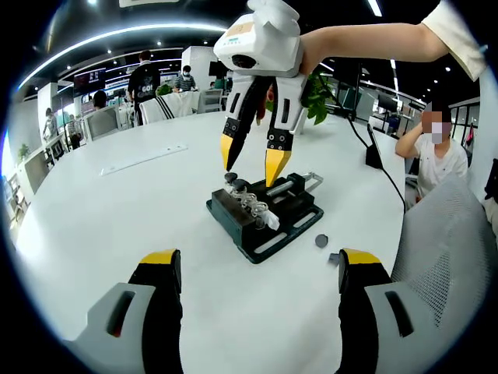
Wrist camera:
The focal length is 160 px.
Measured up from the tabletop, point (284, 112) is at 0.159 meters.
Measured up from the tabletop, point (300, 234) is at 0.000 meters.
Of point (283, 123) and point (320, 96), point (283, 123) is lower.
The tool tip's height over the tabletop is 0.070 meters.
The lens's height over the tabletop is 0.180 meters.
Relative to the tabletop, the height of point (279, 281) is 0.000 meters.
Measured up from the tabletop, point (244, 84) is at 0.186 meters.
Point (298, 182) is 0.041 meters above the tabletop.
